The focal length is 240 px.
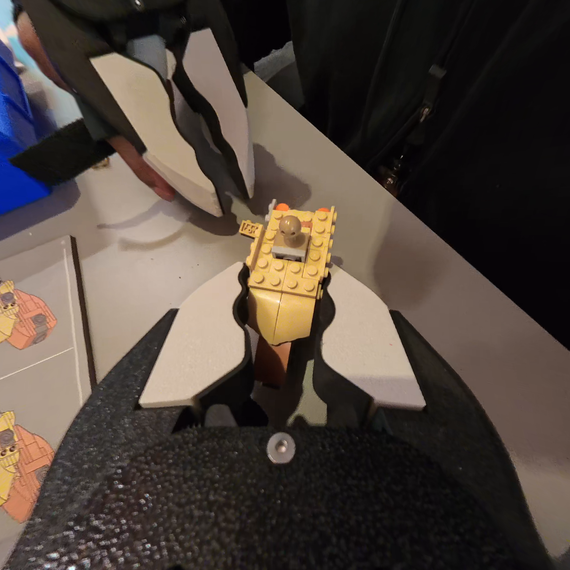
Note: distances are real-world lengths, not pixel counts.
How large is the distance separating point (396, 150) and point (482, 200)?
0.08 meters

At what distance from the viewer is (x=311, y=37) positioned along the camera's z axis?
0.21 m

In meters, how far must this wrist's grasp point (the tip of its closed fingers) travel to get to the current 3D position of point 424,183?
0.14

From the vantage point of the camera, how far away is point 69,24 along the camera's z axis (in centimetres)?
10.7

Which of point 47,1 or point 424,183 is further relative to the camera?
point 424,183

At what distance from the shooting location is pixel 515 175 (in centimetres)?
14.3

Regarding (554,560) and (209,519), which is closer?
(209,519)

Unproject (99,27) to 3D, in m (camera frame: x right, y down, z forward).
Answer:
(-0.089, -0.124, 0.115)

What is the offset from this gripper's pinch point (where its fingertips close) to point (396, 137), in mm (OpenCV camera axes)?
(89, -107, 47)

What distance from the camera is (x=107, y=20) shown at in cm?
11.1

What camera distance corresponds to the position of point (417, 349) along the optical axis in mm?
76

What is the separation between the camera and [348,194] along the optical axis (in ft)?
0.66

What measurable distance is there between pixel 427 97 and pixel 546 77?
56 millimetres

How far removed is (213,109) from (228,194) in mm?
67

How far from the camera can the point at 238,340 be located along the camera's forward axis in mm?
79

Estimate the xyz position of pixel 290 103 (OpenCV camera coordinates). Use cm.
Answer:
(0.9, -29.2, 38.4)

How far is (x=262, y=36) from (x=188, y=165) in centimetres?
24.6

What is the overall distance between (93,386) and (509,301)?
0.893 feet

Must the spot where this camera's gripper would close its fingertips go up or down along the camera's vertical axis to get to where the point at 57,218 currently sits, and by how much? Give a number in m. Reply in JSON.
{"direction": "up", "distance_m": 0.045}

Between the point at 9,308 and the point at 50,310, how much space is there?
3.1 centimetres

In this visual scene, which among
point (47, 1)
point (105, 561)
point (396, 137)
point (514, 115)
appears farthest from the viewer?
point (396, 137)

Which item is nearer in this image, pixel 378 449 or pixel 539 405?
pixel 378 449

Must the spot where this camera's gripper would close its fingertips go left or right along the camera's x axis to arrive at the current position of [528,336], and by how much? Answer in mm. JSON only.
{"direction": "right", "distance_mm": 153}

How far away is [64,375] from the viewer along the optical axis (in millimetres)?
149

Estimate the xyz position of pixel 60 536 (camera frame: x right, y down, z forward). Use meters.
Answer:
(-0.036, 0.041, 0.039)

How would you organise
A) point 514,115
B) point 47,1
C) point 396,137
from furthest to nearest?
point 396,137 → point 514,115 → point 47,1

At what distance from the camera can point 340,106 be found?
0.22m
